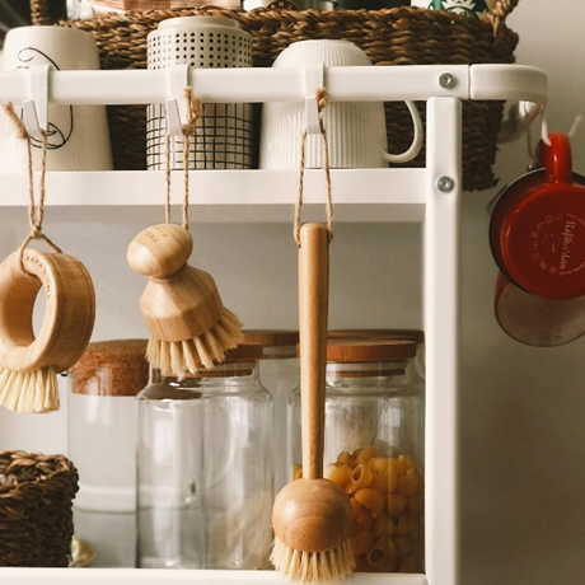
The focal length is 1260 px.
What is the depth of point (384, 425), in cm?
97.2
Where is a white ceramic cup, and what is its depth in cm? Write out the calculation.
Position in the image: (337, 120)
Edge pixels: (266, 103), (416, 154)
Size in pixels = sqrt((416 - 266)**2 + (154 - 103)**2) = 158 px
Real size ~ 11.5 cm
Depth = focal length * real size / size in pixels = 1260 * 11.5 / 158 = 91.7 cm
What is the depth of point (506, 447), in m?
1.15
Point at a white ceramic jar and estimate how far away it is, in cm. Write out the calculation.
Position in the image: (216, 117)
Edge pixels: (197, 17), (205, 168)
Size in pixels = sqrt((205 - 197)**2 + (168 - 17)**2) = 151 px
Real size ~ 11.1 cm
Depth = focal length * real size / size in pixels = 1260 * 11.1 / 151 = 92.6 cm
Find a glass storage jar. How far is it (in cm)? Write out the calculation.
Position in the image: (373, 449)
Edge pixels: (355, 340), (393, 571)
Size in pixels = sqrt((393 - 355)**2 + (571 - 340)**2) = 234 px
Real size ~ 17.5 cm
Depth = focal length * real size / size in pixels = 1260 * 17.5 / 234 = 94.2 cm
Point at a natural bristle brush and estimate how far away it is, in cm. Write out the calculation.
Position in the image: (313, 496)
Edge pixels: (313, 580), (321, 88)
Size in pixels = sqrt((321 - 313)**2 + (580 - 88)**2) = 492 px
Real size ~ 32.8 cm
Depth = focal length * real size / size in pixels = 1260 * 32.8 / 492 = 84.0 cm
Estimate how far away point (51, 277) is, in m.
0.85
